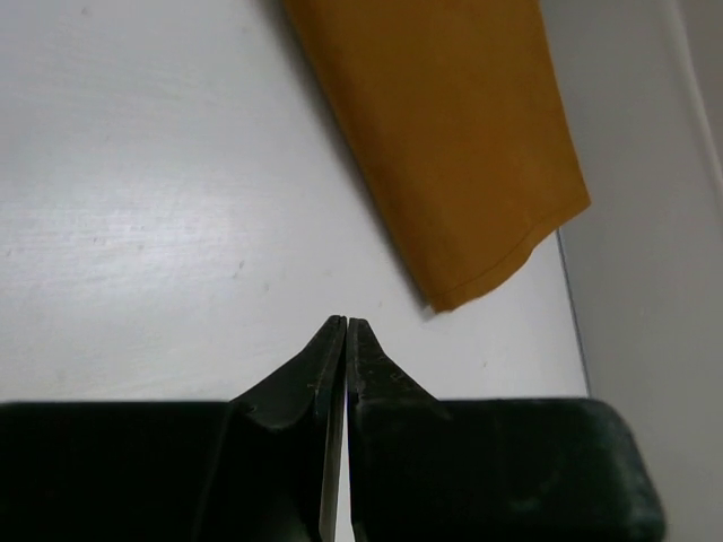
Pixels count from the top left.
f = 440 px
Query: Quick one: depth of the spot at pixel (x=428, y=36)? In cm, please. Number only.
Result: 29.9
Query: Quick one: depth of the spot at pixel (x=365, y=290)? In cm, please. Number only.
Result: 28.7
Query: Quick one: depth of the spot at pixel (x=138, y=379)? In cm, please. Number only.
Result: 19.3
